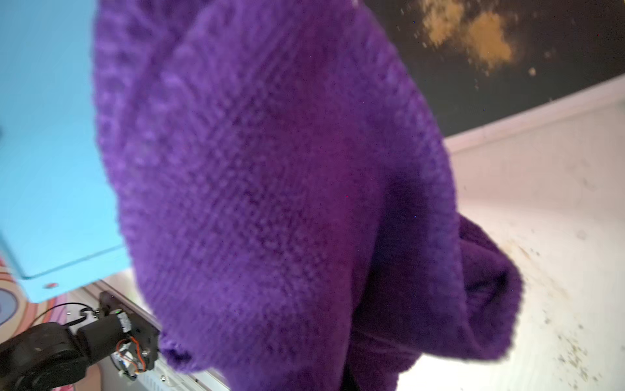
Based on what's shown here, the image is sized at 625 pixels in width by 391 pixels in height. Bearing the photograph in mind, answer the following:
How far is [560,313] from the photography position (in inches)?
6.16

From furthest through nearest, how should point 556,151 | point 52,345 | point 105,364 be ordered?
point 105,364, point 52,345, point 556,151

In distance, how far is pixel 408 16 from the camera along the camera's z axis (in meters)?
0.193

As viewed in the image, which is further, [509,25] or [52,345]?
[52,345]

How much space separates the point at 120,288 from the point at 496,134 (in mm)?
612

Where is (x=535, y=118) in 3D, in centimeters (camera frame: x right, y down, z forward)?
(16.8, -5.2, 15.9)

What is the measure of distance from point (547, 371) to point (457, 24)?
25.6 cm

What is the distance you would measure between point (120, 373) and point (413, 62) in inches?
26.50

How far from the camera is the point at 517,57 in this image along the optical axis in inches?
6.37

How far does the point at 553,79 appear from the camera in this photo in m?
0.154

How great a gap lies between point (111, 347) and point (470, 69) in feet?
2.057

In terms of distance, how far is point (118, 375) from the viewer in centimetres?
43.9

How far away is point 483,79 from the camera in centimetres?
17.1

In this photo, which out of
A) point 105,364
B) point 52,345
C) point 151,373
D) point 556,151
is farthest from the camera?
point 105,364

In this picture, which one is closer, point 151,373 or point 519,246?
point 519,246

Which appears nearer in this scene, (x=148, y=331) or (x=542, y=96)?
(x=542, y=96)

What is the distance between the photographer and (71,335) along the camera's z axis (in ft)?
1.187

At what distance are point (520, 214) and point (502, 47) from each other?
0.118 meters

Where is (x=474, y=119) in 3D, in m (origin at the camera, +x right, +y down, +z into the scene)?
(0.135, -0.056, 0.174)

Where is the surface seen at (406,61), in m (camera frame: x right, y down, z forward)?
(0.090, -0.111, 0.195)

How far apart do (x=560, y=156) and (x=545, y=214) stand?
1.55 inches

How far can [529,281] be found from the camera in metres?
0.163

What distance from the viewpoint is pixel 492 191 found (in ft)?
0.561
